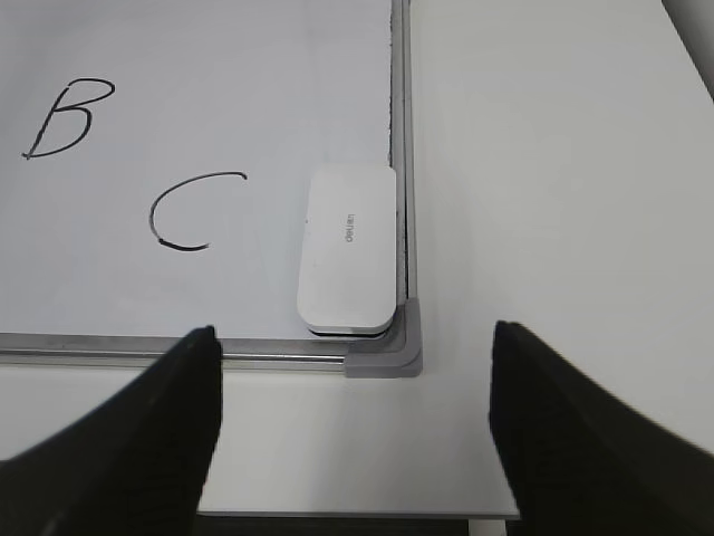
Please report the distance between the lens and the point at column 280, row 370.
34 cm
Now find how far the point at column 280, row 370 is from the point at column 23, row 140.
32 cm
How far is the point at column 334, row 488 from me, looking through this camera?
31 cm
Out of the point at column 444, row 337 and the point at column 376, row 491, which is closer in?
The point at column 376, row 491
From the camera, how far is the point at column 270, row 86?
50 cm
Estimate how far from the lens the point at column 23, row 140 is.
47 cm
Say the depth of the point at column 682, row 174.
42 cm
